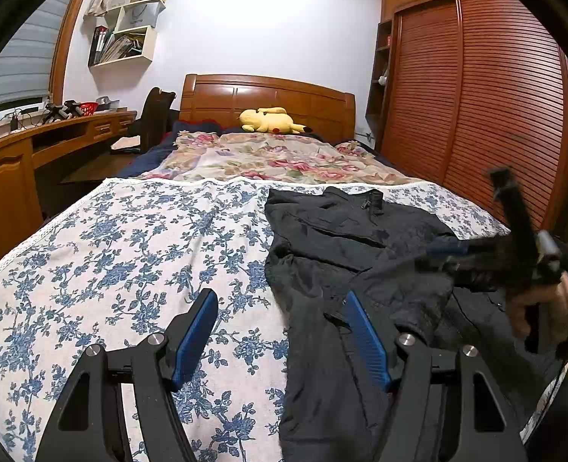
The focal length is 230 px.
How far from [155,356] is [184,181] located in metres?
0.658

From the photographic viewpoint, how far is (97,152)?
106.0 centimetres

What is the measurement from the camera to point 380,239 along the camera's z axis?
0.435 metres

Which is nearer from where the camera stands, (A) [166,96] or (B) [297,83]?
(A) [166,96]

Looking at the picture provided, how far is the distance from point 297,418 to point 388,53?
2.264 metres

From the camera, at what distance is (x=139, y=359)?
0.194ft

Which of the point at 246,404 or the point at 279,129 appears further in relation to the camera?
the point at 279,129

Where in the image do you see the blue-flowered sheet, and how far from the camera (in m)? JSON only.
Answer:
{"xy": [135, 253], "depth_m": 0.309}

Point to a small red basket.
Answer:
(86, 109)

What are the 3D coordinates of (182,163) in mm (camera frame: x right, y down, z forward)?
(-382, -258, 808)

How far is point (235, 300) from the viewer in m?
0.262

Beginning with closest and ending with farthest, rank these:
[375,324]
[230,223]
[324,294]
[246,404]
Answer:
[375,324] < [246,404] < [324,294] < [230,223]

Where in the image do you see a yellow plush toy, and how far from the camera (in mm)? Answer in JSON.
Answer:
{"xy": [270, 121], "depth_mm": 1479}

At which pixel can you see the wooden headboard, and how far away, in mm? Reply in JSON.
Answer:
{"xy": [269, 96], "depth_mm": 1575}

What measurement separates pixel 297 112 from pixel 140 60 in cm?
137.7

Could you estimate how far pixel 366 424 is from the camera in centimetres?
12.4

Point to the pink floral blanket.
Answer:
[272, 158]

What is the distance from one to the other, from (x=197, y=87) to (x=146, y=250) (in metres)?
1.643

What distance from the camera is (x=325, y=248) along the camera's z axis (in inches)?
14.64

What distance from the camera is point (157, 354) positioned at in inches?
2.50

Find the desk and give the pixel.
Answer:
[60,131]

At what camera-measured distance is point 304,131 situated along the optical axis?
1.508 m

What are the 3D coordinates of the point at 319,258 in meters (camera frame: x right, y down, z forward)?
(0.051, 0.040, 0.339)
